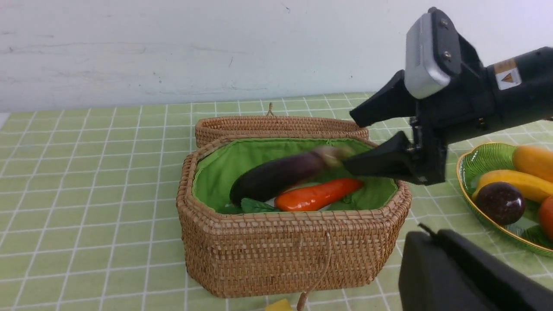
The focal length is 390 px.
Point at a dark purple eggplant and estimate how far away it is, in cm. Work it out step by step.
Position in the image: (276, 175)
Opposite edges: (229, 198), (340, 147)
Span in pixels = √((340 − 229)² + (198 − 147)²) = 122 px
True span ≈ 16.3 cm
Depth = focal length × true span ÷ span in pixels = 390 × 16.3 ÷ 122 = 52.1 cm
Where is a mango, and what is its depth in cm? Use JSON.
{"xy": [533, 160], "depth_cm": 62.1}
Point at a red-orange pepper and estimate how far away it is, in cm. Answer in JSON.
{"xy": [317, 194], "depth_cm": 51.2}
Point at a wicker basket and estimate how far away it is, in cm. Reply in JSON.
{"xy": [293, 254], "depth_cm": 41.6}
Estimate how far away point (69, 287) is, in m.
0.475
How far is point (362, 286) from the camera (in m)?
0.500
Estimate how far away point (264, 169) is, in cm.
49.6
